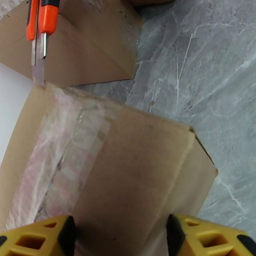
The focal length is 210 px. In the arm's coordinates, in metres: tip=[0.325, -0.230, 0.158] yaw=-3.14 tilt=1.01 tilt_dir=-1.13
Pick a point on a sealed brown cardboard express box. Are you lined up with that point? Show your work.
Sealed brown cardboard express box: at (128, 165)
Going straight down, the gripper lands at: (128, 222)
Gap right in the picture ≈ 0.006 m
Gap up in the picture ≈ 0.027 m
Picture right, in the arm's axes = (cos(yaw), sin(yaw)) = (cos(-3.14), sin(-3.14)) = (-1.000, -0.002)
Picture up, in the arm's axes = (-sin(yaw), cos(yaw)) = (0.002, -1.000)
Move = gap right × picture right + gap up × picture up = 0.006 × (-1.000, -0.002) + 0.027 × (0.002, -1.000) = (-0.006, -0.027) m
Goal = tip + move = (0.325, -0.230) + (-0.006, -0.027) = (0.319, -0.257) m
Length of the move = √((-0.006)² + (-0.027)²) = 0.028 m
Lined up (within 0.02 m)? 0.028 ≥ 0.02, so no
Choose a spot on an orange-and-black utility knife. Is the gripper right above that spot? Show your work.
Orange-and-black utility knife: at (45, 19)
Going straight down, the gripper lands at: (128, 222)
Gap right in the picture ≈ -0.036 m
Gap up in the picture ≈ 0.120 m
Picture right, in the arm's axes = (cos(yaw), sin(yaw)) = (cos(-3.14), sin(-3.14)) = (-1.000, -0.002)
Picture up, in the arm's axes = (-sin(yaw), cos(yaw)) = (0.002, -1.000)
Move = gap right × picture right + gap up × picture up = -0.036 × (-1.000, -0.002) + 0.120 × (0.002, -1.000) = (0.036, -0.120) m
Goal = tip + move = (0.325, -0.230) + (0.036, -0.120) = (0.361, -0.350) m
Length of the move = √(0.036² + (-0.120)²) = 0.125 m
Lined up (within 0.02 m)? 0.125 ≥ 0.02, so no
